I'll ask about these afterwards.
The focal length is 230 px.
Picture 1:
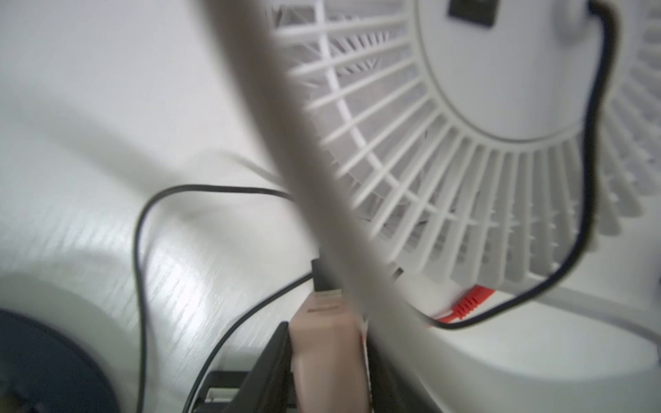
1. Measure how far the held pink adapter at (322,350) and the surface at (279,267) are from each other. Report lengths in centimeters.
Approx. 5.8 cm
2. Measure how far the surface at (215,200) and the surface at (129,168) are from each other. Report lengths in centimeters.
Approx. 3.9 cm
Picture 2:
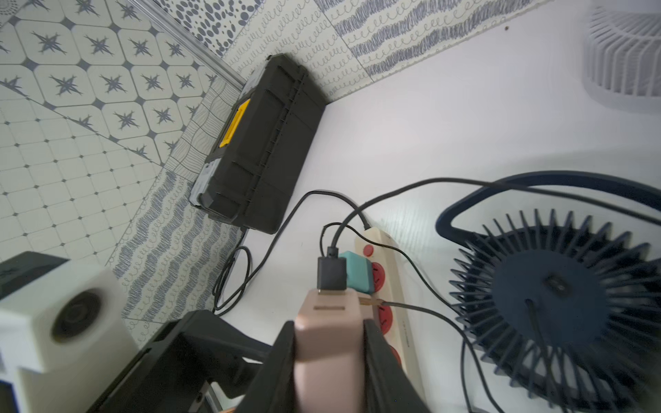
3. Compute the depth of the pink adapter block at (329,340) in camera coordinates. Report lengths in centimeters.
Approx. 7.6 cm
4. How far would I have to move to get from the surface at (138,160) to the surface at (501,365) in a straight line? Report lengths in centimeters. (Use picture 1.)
Approx. 24.4 cm
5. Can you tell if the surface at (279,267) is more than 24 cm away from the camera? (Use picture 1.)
No
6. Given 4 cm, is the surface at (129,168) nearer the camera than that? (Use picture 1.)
No
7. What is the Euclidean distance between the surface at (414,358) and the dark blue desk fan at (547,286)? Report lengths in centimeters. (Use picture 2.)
Approx. 14.9 cm
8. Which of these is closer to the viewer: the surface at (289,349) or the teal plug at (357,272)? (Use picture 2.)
The surface at (289,349)
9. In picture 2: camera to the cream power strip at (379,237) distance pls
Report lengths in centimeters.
Approx. 32.8 cm
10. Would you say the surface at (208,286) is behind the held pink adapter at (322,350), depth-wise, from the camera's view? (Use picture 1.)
Yes
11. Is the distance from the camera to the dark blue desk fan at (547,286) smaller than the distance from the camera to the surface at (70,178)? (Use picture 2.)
Yes
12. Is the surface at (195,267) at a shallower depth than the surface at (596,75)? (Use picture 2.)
No
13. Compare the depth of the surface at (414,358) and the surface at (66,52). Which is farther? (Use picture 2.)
The surface at (66,52)
